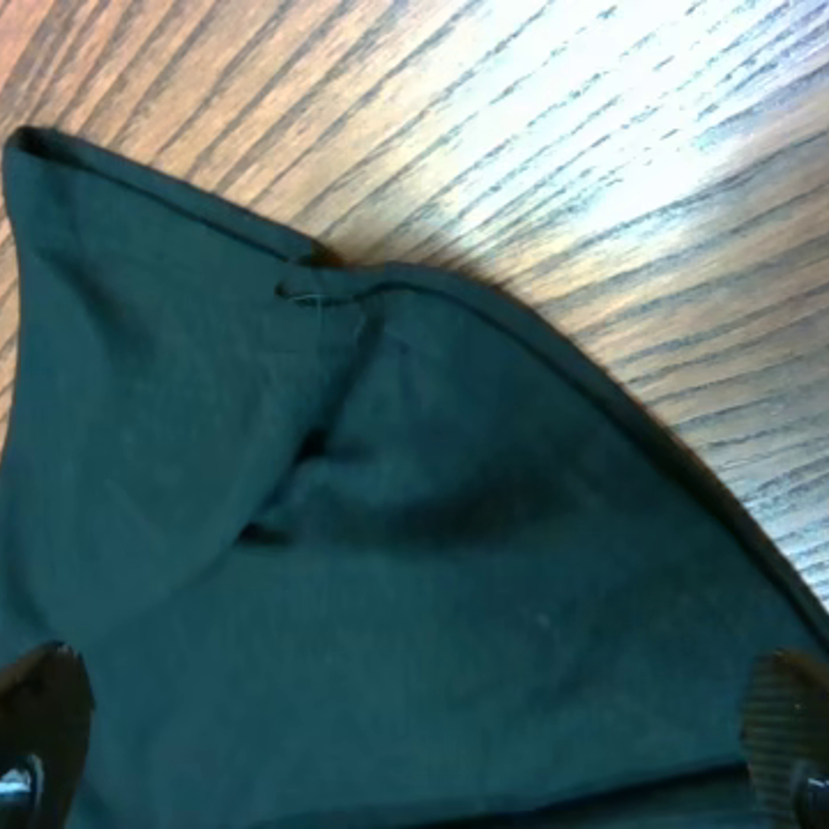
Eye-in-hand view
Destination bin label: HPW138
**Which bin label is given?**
The bin label given is HPW138.

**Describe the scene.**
A piece of dark teal fabric with hemmed edges lies creased on a wood-grain surface. Light reflects off the surface, and dark gripper fingertips show at the lower left and lower right corners.

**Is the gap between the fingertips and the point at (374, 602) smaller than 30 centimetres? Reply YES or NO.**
YES.

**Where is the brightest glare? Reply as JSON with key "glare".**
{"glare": "upper right"}

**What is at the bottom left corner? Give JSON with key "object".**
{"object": "dark gripper finger"}

